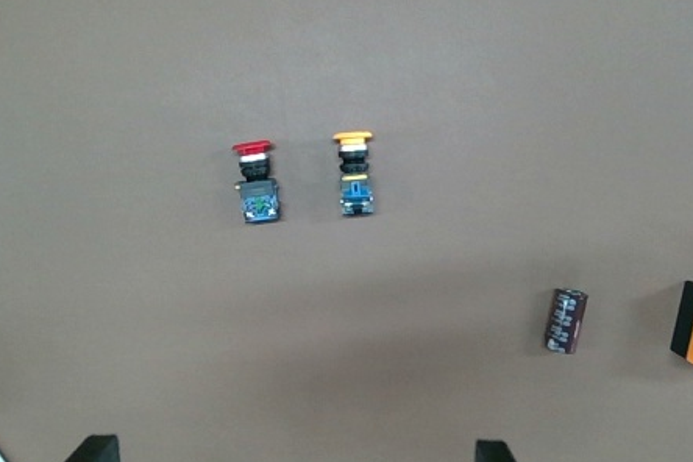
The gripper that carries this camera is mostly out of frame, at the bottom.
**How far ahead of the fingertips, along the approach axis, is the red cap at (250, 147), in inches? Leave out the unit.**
16.9

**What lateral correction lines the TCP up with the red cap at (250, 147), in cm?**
left 7.3

